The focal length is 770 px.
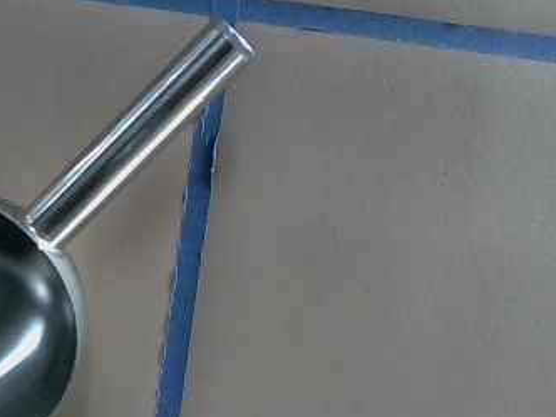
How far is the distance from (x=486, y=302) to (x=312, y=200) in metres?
0.081

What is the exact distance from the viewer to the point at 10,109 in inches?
11.77

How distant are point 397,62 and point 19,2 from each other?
15.1 cm

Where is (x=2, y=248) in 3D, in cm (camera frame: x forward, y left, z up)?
(26.9, 9.9, -1.4)

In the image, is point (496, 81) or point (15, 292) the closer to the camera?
point (15, 292)

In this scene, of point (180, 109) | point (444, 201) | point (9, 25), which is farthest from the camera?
point (444, 201)

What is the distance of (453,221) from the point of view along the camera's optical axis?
32.0 cm

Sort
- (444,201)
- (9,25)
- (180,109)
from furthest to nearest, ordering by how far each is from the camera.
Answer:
(444,201) > (9,25) > (180,109)

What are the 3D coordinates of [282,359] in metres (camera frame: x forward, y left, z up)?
(0.313, -0.002, -0.061)

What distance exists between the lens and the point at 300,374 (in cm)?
31.4

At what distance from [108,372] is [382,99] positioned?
0.155 m

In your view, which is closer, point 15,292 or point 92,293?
point 15,292

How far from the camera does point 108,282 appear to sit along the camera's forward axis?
304 mm

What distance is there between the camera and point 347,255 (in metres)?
0.315

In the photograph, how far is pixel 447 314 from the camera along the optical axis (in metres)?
0.320

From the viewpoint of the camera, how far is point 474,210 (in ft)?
1.051

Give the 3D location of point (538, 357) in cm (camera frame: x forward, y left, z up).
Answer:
(32.4, -10.4, -6.0)

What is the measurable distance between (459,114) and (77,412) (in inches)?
7.63

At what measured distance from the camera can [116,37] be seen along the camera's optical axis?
0.303 m

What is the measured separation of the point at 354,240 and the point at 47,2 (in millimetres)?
154

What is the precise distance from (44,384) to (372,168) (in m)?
0.152

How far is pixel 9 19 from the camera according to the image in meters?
0.298
